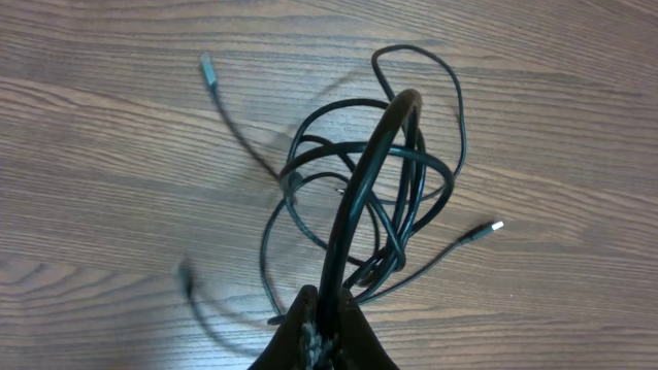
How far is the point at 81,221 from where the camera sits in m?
0.308

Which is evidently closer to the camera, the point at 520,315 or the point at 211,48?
the point at 211,48

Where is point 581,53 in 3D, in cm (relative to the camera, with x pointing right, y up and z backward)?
(28.7, 15.0, -37.6)

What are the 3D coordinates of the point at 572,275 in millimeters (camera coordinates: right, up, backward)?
(293, -109, -398)

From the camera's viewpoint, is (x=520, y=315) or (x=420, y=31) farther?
(x=520, y=315)

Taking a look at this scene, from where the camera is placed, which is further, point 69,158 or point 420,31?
point 420,31

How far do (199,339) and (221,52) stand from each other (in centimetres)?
28.3

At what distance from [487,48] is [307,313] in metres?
0.376

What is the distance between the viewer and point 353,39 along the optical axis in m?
0.335

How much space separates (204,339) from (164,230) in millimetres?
118

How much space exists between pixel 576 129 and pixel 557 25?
11.9cm

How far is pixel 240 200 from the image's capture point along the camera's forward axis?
330 mm

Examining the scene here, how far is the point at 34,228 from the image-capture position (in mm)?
303

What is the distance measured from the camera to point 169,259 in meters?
0.324

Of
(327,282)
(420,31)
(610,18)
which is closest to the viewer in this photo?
(327,282)

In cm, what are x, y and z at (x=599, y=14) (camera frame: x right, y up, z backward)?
(30.7, 19.3, -37.6)

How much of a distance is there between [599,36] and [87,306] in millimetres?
613

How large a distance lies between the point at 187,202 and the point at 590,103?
0.457 metres

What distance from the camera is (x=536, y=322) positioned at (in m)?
0.395

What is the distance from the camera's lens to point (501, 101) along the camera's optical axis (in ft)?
1.199

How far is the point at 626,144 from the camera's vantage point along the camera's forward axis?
39.5 centimetres

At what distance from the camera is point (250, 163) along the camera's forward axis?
32.8 cm

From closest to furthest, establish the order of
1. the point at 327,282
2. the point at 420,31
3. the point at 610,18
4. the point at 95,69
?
the point at 327,282
the point at 95,69
the point at 420,31
the point at 610,18
